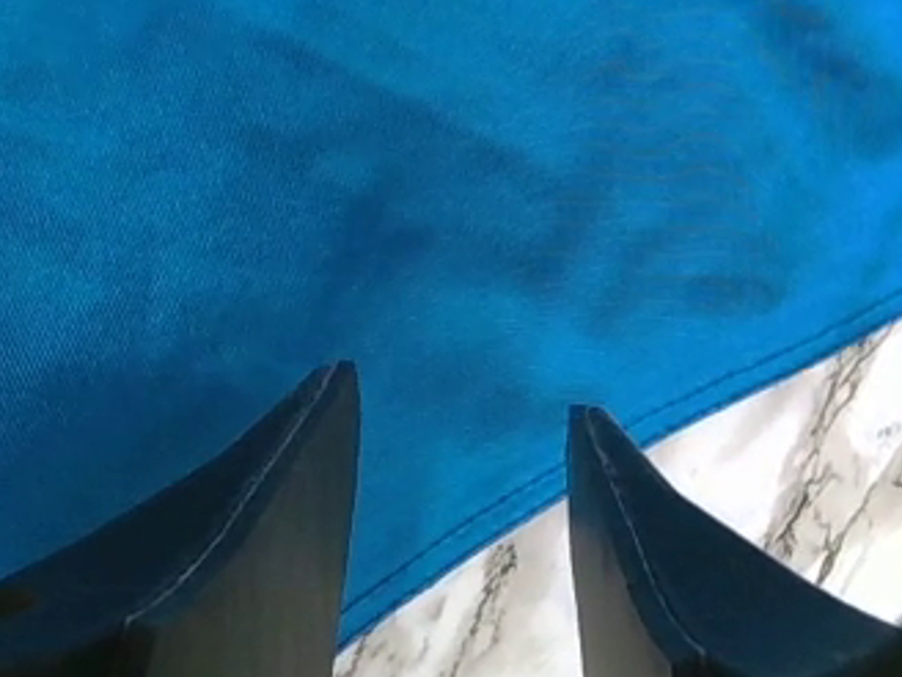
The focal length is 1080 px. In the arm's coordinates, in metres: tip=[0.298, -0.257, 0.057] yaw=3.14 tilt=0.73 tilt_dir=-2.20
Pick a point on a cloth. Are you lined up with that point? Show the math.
Cloth: pixel (149, 20)
Spot straight below the gripper: (361, 347)
Error right in the picture ≈ -0.030 m
Error up in the picture ≈ 0.054 m
Picture right, in the arm's axes = (cos(yaw), sin(yaw)) = (cos(3.14), sin(3.14)) = (-1.000, 0.002)
Picture up, in the arm's axes = (-sin(yaw), cos(yaw)) = (-0.002, -1.000)
Move = error right × picture right + error up × picture up = -0.030 × (-1.000, 0.002) + 0.054 × (-0.002, -1.000) = (0.030, -0.054) m
Goal = tip + move = (0.298, -0.257) + (0.030, -0.054) = (0.328, -0.311) m
Length of the move = √(0.030² + (-0.054)²) = 0.062 m
Lined up (within 0.02 m)? 0.062 ≥ 0.02, so no
